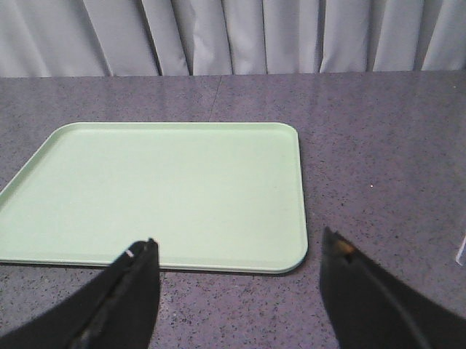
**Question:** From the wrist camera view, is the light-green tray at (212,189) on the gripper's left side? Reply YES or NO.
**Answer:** YES

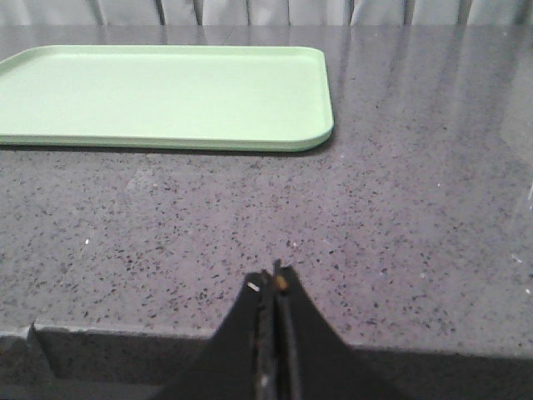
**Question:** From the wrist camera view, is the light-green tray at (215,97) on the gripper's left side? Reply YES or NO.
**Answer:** YES

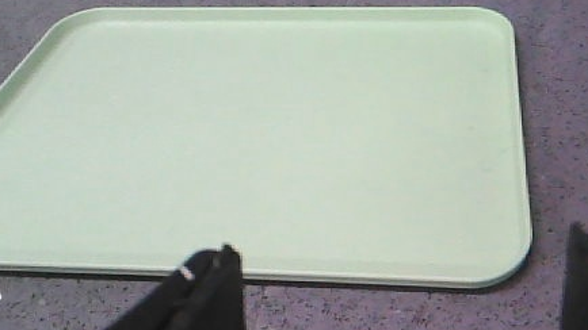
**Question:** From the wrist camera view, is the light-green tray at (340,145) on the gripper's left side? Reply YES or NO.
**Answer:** YES

